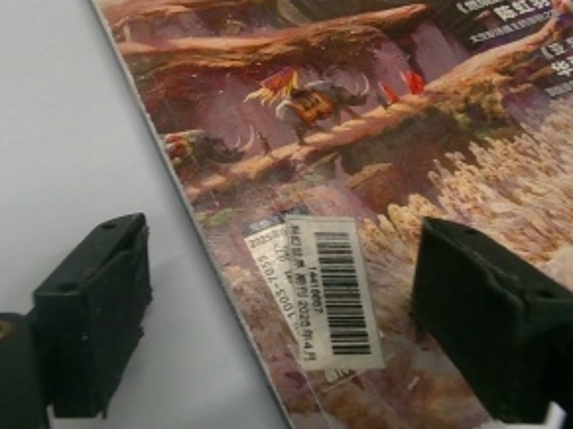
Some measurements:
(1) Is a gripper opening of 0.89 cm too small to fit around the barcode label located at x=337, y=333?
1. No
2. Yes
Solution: 2
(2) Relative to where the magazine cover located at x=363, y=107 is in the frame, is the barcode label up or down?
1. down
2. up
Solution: 1
